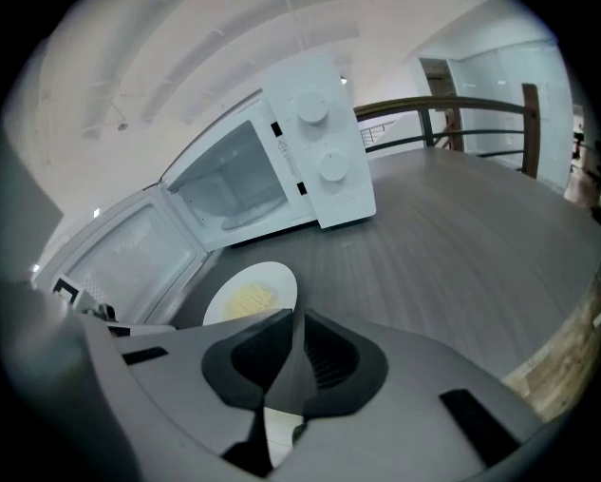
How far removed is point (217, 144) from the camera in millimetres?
221

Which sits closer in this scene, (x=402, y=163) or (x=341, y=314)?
(x=341, y=314)

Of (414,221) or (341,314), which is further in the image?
(414,221)

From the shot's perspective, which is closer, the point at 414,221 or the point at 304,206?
the point at 414,221

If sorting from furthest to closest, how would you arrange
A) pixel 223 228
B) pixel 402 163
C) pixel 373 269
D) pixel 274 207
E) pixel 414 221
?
pixel 402 163, pixel 223 228, pixel 274 207, pixel 414 221, pixel 373 269

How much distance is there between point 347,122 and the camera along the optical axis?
0.475 ft

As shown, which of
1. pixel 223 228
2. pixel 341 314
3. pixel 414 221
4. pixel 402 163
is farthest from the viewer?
pixel 402 163

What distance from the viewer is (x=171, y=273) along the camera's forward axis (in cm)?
27.4

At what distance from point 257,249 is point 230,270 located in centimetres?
7.7

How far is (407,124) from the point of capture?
0.607 meters

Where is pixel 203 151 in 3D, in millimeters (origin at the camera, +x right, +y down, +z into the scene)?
(-183, -170, 217)

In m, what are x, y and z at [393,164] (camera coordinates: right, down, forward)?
(0.354, -0.289, 0.458)

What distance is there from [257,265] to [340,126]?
24.2 centimetres

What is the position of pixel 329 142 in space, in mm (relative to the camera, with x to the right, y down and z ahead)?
(38, -128, 164)

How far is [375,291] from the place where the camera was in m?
0.142

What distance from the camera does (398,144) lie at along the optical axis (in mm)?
653

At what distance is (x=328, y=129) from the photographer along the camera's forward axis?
6.05 inches

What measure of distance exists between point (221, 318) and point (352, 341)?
0.198 meters

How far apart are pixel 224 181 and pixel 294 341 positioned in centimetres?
56.7

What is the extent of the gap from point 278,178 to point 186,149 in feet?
0.669

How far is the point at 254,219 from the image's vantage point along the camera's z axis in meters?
0.331

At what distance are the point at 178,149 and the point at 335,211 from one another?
13.14 inches

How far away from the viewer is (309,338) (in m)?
0.095
